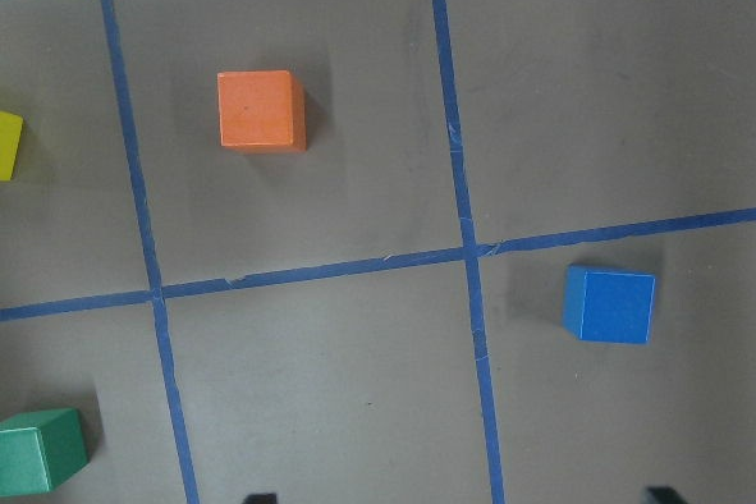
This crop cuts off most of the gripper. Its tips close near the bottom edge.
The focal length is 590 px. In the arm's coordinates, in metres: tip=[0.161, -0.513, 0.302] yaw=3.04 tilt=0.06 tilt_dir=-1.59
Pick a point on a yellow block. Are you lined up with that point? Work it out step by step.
Yellow block: pixel (9, 122)
Going straight down, the gripper lands at: (431, 342)
Offset right in the image ≈ -0.301 m
Offset up in the image ≈ 0.172 m
Image right, in the arm's axes = (cos(yaw), sin(yaw)) = (cos(3.04), sin(3.04)) = (-0.995, 0.101)
Image up, in the arm's axes = (-sin(yaw), cos(yaw)) = (-0.101, -0.995)
Move = offset right · image right + offset up · image up = -0.301 · (-0.995, 0.101) + 0.172 · (-0.101, -0.995) = (0.282, -0.202) m
Target = tip + move = (0.161, -0.513) + (0.282, -0.202) = (0.443, -0.715) m
Length of the move = √(0.282² + (-0.202)²) = 0.347 m
Lined up (within 0.02 m)? 0.347 ≥ 0.02, so no
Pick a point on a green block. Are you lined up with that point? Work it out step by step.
Green block: pixel (41, 443)
Going straight down, the gripper lands at: (431, 342)
Offset right in the image ≈ -0.280 m
Offset up in the image ≈ -0.059 m
Image right, in the arm's axes = (cos(yaw), sin(yaw)) = (cos(3.04), sin(3.04)) = (-0.995, 0.101)
Image up, in the arm's axes = (-sin(yaw), cos(yaw)) = (-0.101, -0.995)
Move = offset right · image right + offset up · image up = -0.280 · (-0.995, 0.101) + (-0.059) · (-0.101, -0.995) = (0.285, 0.030) m
Target = tip + move = (0.161, -0.513) + (0.285, 0.030) = (0.446, -0.483) m
Length of the move = √(0.285² + 0.030²) = 0.287 m
Lined up (within 0.02 m)? 0.287 ≥ 0.02, so no
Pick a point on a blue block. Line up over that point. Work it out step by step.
Blue block: pixel (609, 302)
Going straight down, the gripper lands at: (431, 342)
Offset right in the image ≈ 0.121 m
Offset up in the image ≈ 0.032 m
Image right, in the arm's axes = (cos(yaw), sin(yaw)) = (cos(3.04), sin(3.04)) = (-0.995, 0.101)
Image up, in the arm's axes = (-sin(yaw), cos(yaw)) = (-0.101, -0.995)
Move = offset right · image right + offset up · image up = 0.121 · (-0.995, 0.101) + 0.032 · (-0.101, -0.995) = (-0.124, -0.020) m
Target = tip + move = (0.161, -0.513) + (-0.124, -0.020) = (0.037, -0.533) m
Length of the move = √((-0.124)² + (-0.020)²) = 0.126 m
Already lined up (within 0.02 m)? 0.126 ≥ 0.02, so no
